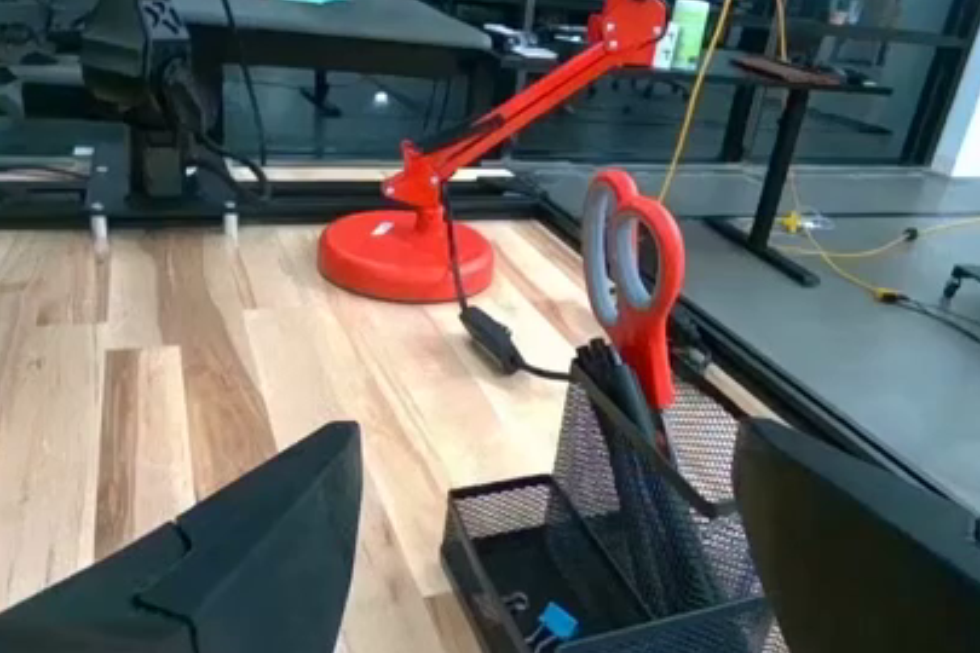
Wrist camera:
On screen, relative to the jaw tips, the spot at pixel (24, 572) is lower.
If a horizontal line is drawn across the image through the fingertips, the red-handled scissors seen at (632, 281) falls above it.
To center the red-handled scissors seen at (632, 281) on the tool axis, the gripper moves 0.053 meters right and 0.051 meters down.
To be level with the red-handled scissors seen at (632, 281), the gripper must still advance 0.235 meters.
